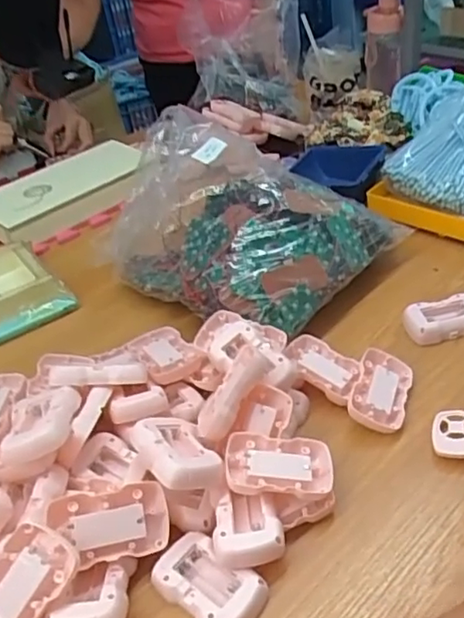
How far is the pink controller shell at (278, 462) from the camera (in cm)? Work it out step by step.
Edge pixels: (224, 462), (333, 470)
Physical span: about 9.4 cm
Span in the image = sqrt((333 - 224)^2 + (470 - 462)^2) = 109 px
Focal length: about 590 px
Depth = focal length * physical span / span in the image = 590 * 9.4 / 109 = 50.9 cm
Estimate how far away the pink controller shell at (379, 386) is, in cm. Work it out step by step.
Edge pixels: (394, 356), (368, 428)
Physical span: about 7.7 cm
Span in the image = sqrt((394 - 368)^2 + (428 - 356)^2) = 77 px
Depth = focal length * physical span / span in the image = 590 * 7.7 / 77 = 59.0 cm
